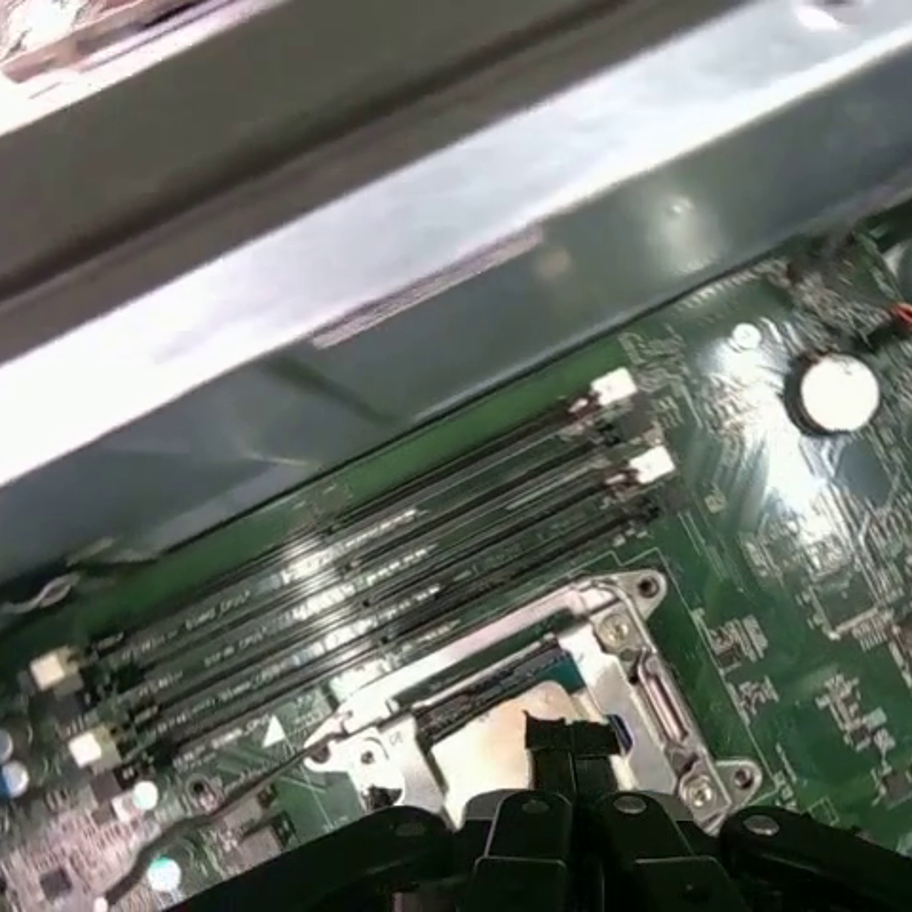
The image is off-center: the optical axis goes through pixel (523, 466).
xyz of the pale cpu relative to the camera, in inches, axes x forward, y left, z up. (7.5, 0.4, -2.9)
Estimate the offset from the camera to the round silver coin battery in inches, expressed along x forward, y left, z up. (7.7, -3.3, 0.8)
